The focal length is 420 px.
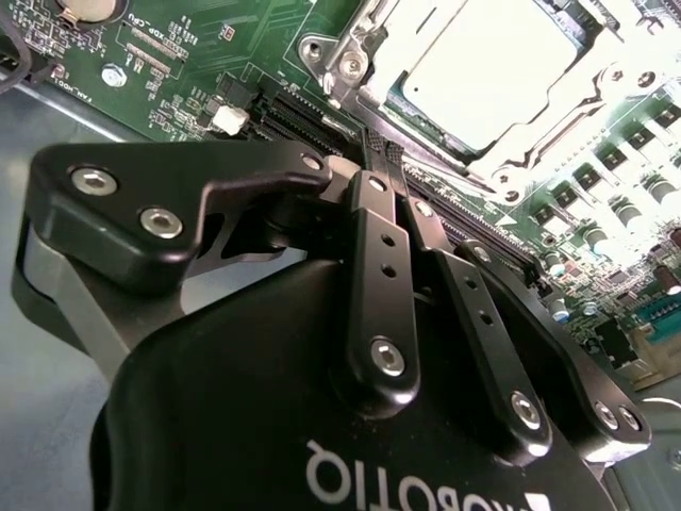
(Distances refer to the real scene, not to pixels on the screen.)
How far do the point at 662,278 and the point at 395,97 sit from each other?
14.9cm

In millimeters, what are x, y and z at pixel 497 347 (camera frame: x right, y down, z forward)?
(33, 20, 88)

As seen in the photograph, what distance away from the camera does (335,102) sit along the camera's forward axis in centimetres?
14.5

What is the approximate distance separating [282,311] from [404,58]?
0.305ft

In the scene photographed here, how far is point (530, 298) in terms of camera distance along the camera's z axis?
11.9 cm

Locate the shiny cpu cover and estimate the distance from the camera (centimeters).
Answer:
(356, 54), 13.2 centimeters

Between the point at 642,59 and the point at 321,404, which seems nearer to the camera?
the point at 321,404

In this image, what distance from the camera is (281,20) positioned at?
131mm

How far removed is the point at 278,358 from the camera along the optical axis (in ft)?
0.230

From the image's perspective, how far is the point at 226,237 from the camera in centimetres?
10.9

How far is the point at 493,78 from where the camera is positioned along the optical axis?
13.3 centimetres

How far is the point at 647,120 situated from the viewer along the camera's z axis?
14.7 centimetres

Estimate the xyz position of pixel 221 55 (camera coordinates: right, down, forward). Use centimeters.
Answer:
(-3.9, -6.6, 13.9)

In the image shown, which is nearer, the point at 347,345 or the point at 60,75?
the point at 347,345

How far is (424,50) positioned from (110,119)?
4.50 inches

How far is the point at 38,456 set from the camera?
22.4cm

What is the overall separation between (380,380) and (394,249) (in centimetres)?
3.9
